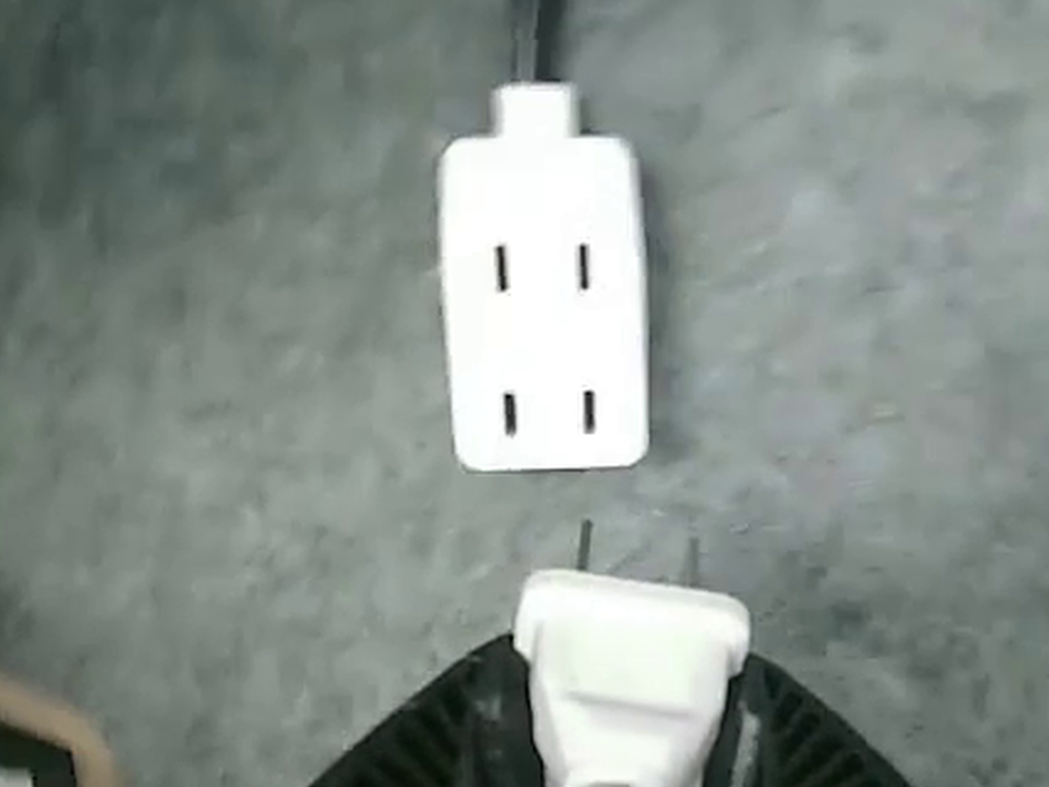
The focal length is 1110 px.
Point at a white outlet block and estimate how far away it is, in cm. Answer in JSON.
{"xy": [539, 304], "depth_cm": 17.4}
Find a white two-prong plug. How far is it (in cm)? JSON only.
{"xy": [633, 652], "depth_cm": 12.0}
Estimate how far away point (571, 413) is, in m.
0.18
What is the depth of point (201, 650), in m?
0.21
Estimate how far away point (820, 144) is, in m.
0.19
